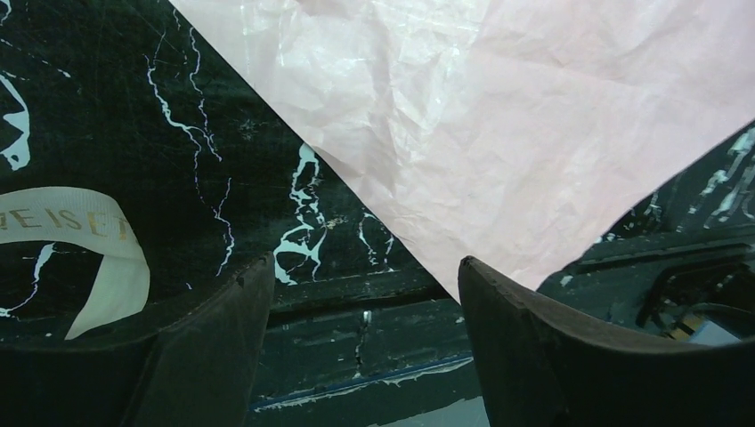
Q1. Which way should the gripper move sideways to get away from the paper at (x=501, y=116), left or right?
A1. left

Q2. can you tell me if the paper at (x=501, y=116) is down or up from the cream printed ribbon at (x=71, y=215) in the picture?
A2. up

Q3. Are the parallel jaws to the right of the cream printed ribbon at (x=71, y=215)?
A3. Yes

